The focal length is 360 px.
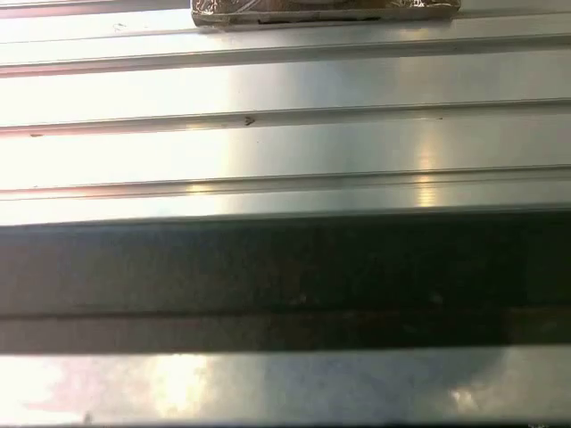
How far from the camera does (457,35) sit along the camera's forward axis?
0.693ft

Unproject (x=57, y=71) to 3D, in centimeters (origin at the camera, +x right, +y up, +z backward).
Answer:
(-14.2, 9.2, -22.1)

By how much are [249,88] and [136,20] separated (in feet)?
0.286

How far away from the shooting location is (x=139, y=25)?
0.729ft

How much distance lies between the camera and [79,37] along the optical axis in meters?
0.222

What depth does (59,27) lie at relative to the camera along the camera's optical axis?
223 mm

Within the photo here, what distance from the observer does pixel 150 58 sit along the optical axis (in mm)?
220

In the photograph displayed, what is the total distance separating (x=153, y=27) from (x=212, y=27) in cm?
3.9

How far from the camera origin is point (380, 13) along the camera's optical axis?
21.1 centimetres

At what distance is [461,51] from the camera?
8.36 inches

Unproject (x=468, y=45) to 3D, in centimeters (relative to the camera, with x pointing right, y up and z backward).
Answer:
(11.2, 10.5, -21.2)

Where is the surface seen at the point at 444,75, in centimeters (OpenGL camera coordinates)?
(9.6, 8.5, -20.9)

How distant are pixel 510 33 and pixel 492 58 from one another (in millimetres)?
19

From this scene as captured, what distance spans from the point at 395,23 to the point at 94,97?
0.627 ft

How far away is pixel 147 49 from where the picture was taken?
221 mm

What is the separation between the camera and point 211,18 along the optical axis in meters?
0.213

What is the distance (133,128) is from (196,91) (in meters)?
0.044

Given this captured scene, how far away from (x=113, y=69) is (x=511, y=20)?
245 millimetres
